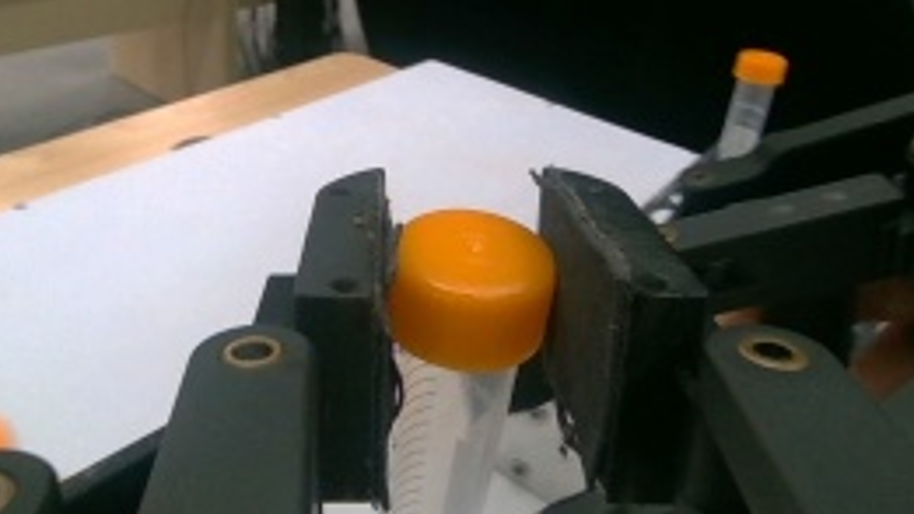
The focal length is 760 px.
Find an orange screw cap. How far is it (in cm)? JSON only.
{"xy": [471, 288], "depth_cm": 8.5}
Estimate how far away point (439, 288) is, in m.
0.086
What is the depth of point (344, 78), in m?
0.696
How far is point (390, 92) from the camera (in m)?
0.628
